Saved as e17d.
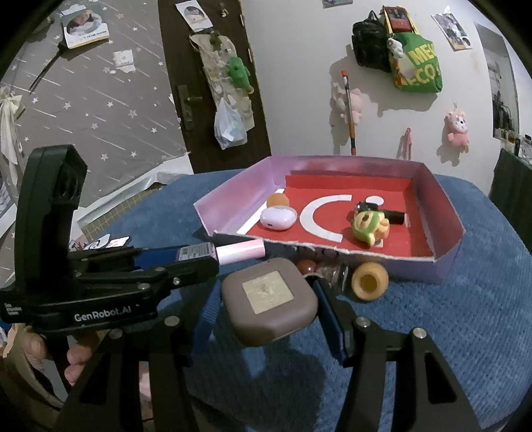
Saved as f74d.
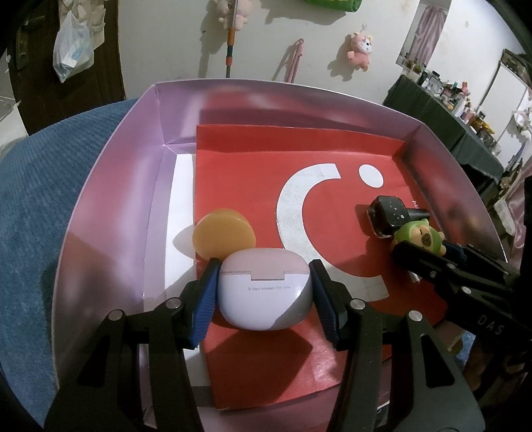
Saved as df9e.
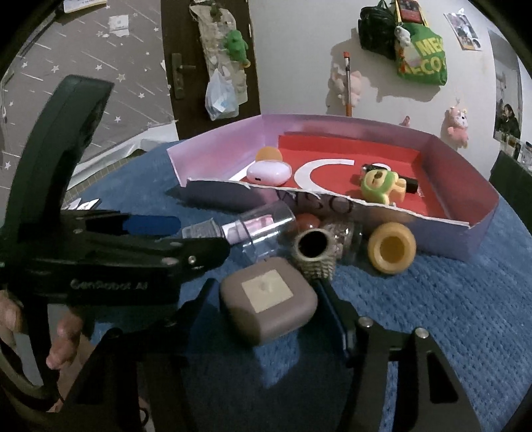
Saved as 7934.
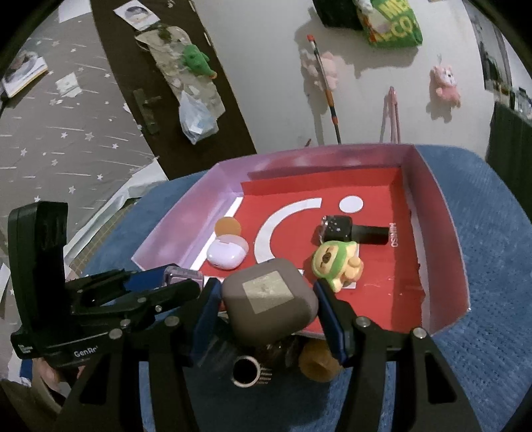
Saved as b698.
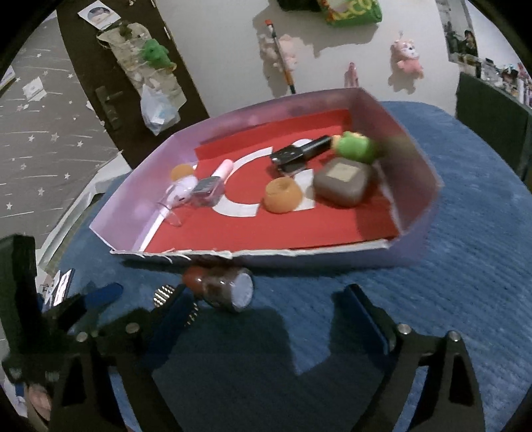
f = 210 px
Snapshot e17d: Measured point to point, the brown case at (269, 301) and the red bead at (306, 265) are 11 cm apart.
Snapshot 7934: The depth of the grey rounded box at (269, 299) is 10 cm.
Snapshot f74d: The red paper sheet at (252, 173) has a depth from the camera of 18 cm.
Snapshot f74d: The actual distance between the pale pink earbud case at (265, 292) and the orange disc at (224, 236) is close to 4 cm.
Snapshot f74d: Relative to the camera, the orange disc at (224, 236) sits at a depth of 11 cm.
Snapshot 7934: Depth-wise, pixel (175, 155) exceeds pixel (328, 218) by 70 cm.
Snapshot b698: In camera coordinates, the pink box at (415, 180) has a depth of 9 cm.
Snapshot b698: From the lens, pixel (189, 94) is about 112 cm away.
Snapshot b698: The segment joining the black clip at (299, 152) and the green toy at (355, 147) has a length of 6 cm.
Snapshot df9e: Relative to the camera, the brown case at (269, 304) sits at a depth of 10 cm.
